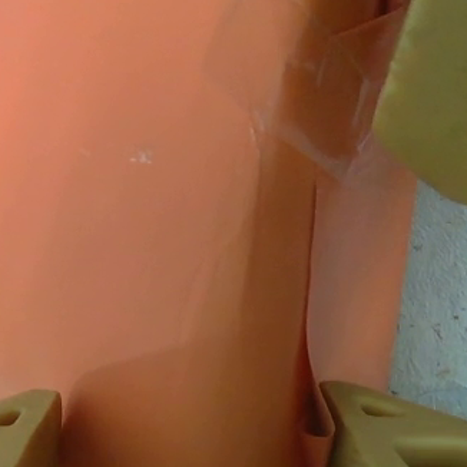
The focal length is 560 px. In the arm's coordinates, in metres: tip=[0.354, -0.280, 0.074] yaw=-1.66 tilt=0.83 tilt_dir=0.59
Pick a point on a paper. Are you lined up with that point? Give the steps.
Paper: at (161, 152)
Spot straight below the gripper: (186, 409)
Offset right in the picture ~ 0.004 m
Offset up in the picture ~ 0.041 m
Picture right, in the arm's axes = (cos(yaw), sin(yaw)) = (cos(-1.66), sin(-1.66)) = (-0.089, -0.996)
Picture up, in the arm's axes = (-sin(yaw), cos(yaw)) = (0.996, -0.089)
Move = offset right * picture right + offset up * picture up = 0.004 * (-0.089, -0.996) + 0.041 * (0.996, -0.089) = (0.040, -0.008) m
New position = tip + move = (0.354, -0.280) + (0.040, -0.008) = (0.394, -0.288) m
Distance to move = sqrt(0.040**2 + (-0.008)**2) = 0.041 m
Lined up (within 0.02 m)? 0.041 >= 0.02, so no
